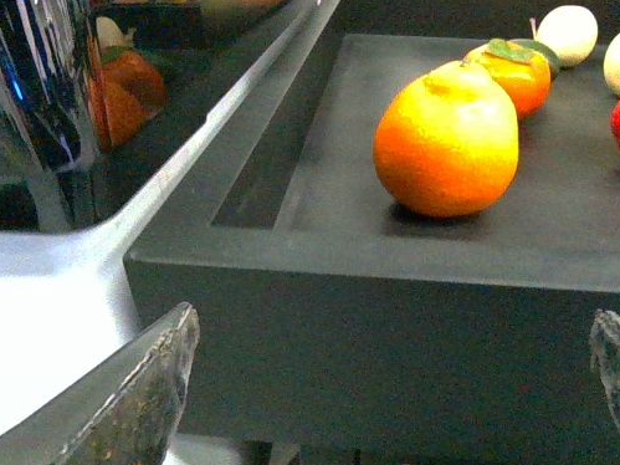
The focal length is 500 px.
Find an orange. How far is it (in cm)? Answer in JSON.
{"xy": [447, 141], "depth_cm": 27.1}
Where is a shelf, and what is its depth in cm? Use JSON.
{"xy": [450, 327], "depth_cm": 17.8}
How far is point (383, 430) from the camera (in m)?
0.205
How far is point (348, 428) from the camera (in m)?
0.205
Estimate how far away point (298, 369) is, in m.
0.192
